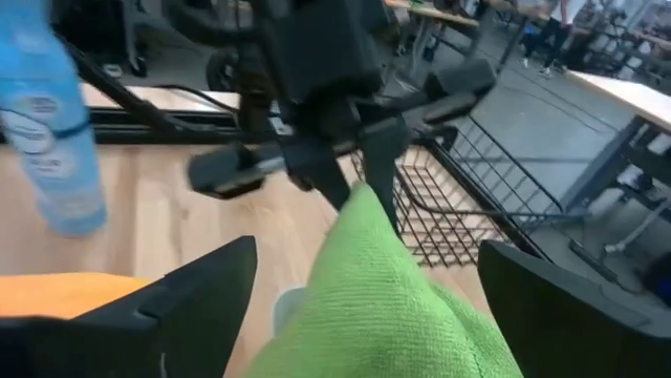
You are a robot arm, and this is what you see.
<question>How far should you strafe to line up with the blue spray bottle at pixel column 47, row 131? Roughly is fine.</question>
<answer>Left by 0.25 m.</answer>
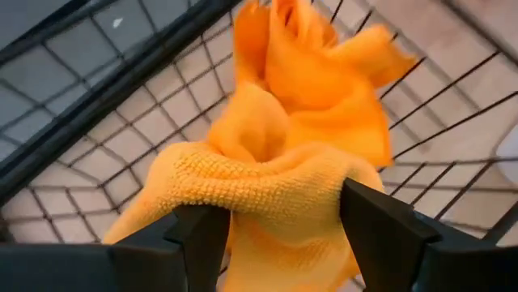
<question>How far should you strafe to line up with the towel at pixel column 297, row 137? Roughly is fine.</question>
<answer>Right by 0.02 m.</answer>
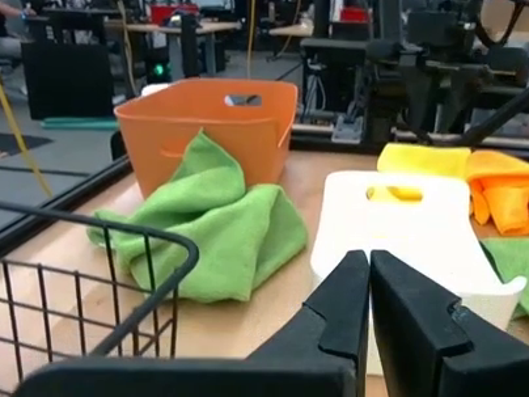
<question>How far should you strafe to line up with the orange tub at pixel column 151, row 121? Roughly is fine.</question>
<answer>Left by 0.20 m.</answer>
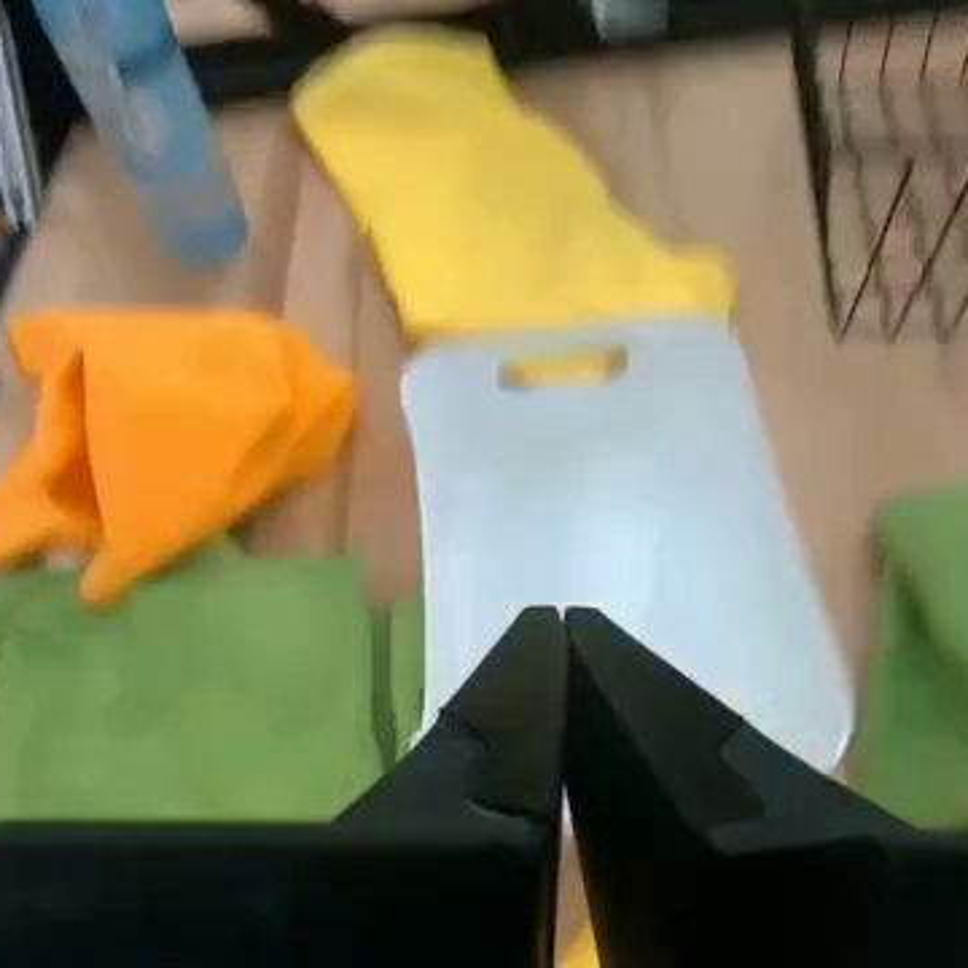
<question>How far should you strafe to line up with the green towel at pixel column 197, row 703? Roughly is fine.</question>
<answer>Left by 0.13 m.</answer>
